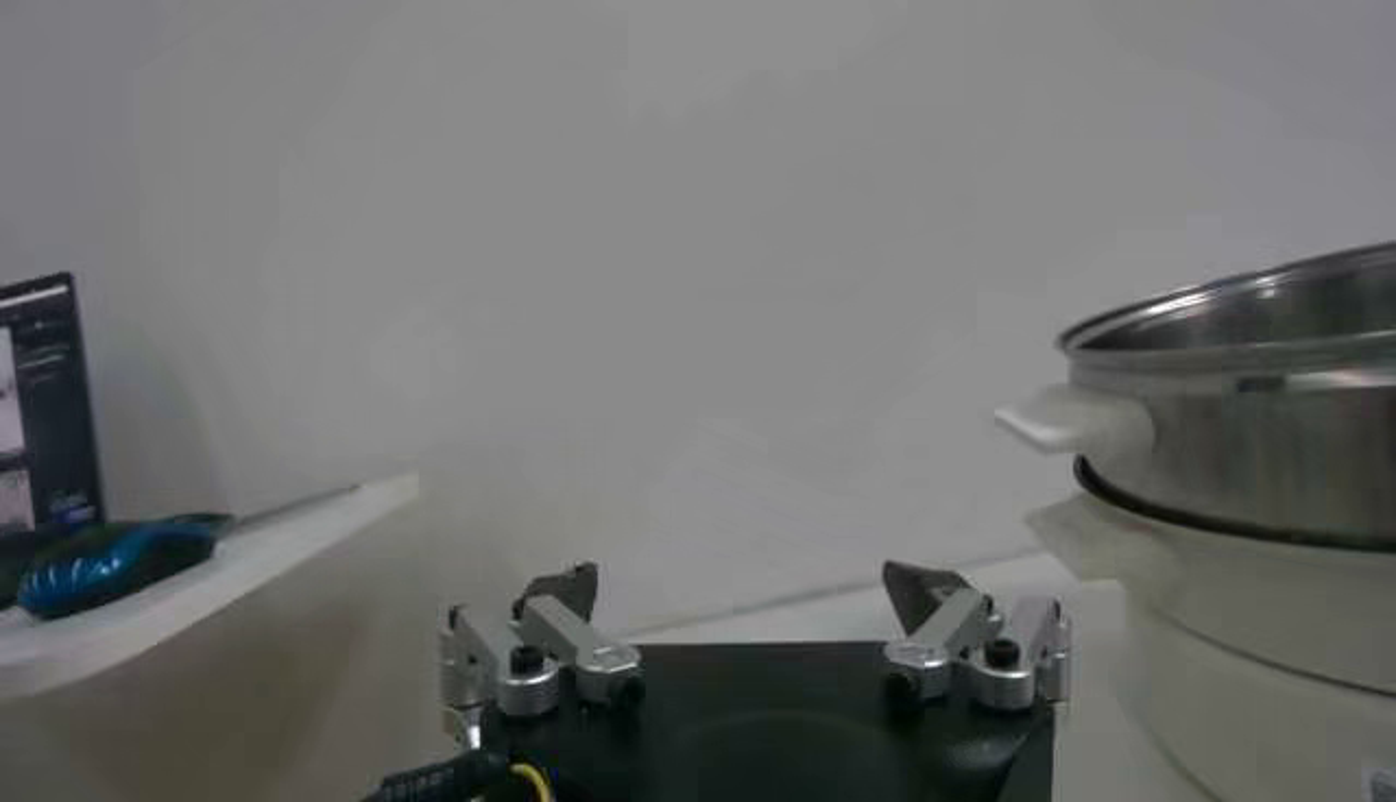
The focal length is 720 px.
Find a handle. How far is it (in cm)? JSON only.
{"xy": [1093, 423], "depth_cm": 30.2}
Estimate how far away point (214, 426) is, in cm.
71.4
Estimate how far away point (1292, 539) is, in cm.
24.8
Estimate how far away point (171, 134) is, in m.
0.68
